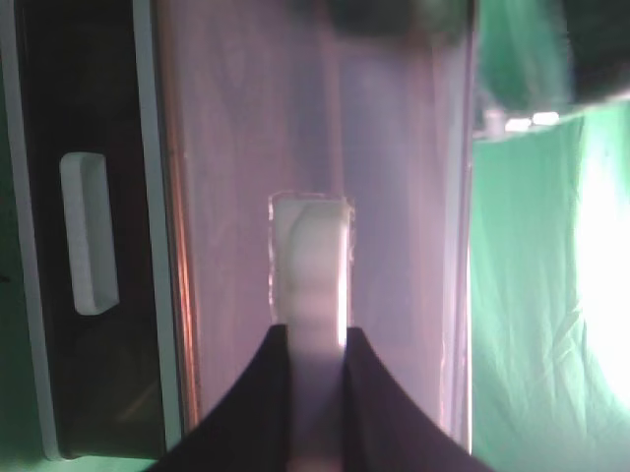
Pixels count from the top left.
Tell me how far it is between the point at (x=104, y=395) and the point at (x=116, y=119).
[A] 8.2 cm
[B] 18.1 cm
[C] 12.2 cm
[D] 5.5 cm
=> B
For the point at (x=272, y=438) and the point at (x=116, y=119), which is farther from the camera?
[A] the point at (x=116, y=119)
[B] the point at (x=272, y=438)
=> A
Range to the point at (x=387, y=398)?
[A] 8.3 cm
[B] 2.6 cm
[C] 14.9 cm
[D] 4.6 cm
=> A
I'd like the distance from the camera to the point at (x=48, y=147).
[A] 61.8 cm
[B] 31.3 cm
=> B
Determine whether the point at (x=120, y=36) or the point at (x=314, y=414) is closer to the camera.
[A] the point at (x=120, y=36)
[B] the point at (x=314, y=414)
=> B
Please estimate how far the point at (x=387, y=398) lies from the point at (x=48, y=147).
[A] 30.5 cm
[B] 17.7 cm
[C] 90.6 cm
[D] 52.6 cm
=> A
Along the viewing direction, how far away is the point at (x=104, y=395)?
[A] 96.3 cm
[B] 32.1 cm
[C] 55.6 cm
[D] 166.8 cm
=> B
